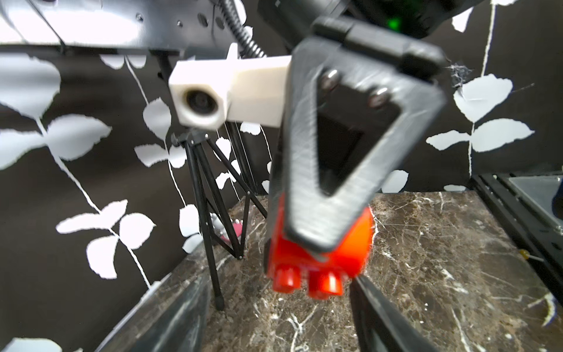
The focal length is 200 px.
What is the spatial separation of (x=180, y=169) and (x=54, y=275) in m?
0.321

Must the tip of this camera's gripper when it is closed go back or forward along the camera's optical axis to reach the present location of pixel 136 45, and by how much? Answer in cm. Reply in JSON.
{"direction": "forward", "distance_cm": 17.7}

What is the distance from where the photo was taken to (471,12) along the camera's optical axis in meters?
0.429

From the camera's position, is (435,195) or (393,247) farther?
(435,195)

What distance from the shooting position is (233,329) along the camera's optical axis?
0.348 m

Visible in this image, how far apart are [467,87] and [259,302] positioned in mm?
662

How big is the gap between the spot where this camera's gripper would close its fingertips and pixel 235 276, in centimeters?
41.2

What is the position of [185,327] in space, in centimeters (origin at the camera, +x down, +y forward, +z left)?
(5.4, 7.2, 3.3)

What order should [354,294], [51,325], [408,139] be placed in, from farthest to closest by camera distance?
[51,325]
[354,294]
[408,139]

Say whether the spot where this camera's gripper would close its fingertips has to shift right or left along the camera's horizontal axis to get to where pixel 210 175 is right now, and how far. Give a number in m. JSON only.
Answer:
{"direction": "left", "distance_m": 0.139}

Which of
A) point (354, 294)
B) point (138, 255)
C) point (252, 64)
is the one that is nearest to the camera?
point (354, 294)

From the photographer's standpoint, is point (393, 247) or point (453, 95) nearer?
point (393, 247)

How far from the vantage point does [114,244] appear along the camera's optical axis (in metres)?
0.443

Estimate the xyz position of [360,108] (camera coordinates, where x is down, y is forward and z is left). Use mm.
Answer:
(-25, 85, -36)

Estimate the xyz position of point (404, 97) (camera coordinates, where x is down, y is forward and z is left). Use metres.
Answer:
(-0.027, 0.076, -0.050)

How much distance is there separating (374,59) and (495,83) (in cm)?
61.1

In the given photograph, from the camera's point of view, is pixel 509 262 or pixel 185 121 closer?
pixel 185 121

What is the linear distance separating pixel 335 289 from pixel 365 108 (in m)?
0.068

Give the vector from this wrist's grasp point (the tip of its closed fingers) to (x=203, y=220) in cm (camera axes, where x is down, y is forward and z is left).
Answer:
(3.9, 28.3, 14.0)

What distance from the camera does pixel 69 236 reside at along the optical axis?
38.2cm

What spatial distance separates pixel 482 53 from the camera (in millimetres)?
445

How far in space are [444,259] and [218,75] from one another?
1.516 ft

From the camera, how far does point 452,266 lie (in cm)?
34.3

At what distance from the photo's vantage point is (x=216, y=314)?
0.383 metres

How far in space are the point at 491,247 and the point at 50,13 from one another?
692 mm

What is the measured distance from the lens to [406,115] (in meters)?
0.073

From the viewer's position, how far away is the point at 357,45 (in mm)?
88
